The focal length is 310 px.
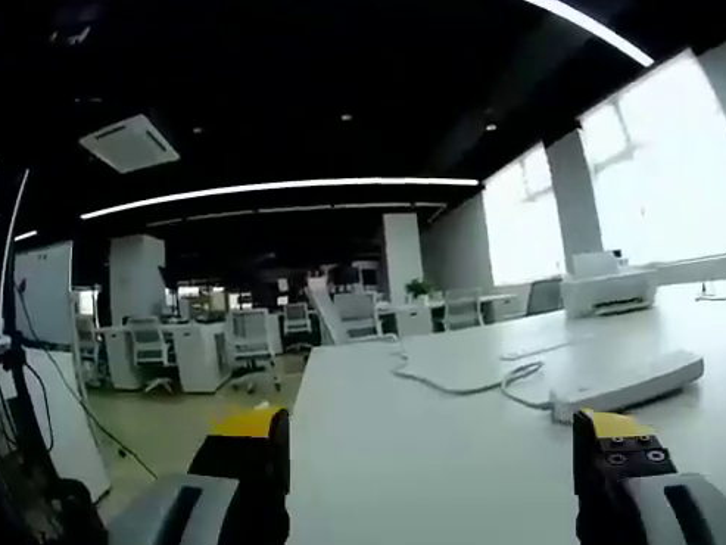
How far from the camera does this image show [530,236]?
361.8cm

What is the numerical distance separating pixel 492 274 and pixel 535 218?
133.0cm

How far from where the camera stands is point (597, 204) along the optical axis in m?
2.42

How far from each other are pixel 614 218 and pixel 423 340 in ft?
8.56

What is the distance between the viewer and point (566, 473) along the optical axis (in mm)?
177

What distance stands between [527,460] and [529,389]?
21.3cm

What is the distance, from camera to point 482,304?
135.24 inches

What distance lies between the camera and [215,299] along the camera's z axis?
4.70m

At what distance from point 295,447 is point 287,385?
3294 mm

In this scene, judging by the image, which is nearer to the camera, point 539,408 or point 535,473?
point 535,473

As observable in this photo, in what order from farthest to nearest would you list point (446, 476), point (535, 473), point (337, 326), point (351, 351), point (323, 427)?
1. point (337, 326)
2. point (351, 351)
3. point (323, 427)
4. point (446, 476)
5. point (535, 473)

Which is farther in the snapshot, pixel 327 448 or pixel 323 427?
pixel 323 427

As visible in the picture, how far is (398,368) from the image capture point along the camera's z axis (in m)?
0.69

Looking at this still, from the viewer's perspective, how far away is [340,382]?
625mm

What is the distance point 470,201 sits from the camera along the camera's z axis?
5.14m

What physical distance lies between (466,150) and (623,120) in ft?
6.80

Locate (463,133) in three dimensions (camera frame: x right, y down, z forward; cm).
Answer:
(111.3, -164.2, 323.2)

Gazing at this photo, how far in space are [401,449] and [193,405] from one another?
3.00 meters

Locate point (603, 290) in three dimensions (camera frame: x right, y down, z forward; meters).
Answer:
(0.921, 0.075, 0.939)

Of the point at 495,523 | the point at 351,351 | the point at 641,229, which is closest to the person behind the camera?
the point at 495,523

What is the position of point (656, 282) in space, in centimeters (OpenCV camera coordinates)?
(112.2, 4.0, 80.1)

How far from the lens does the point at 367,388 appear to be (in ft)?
1.85

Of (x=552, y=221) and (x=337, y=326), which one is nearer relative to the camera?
(x=337, y=326)
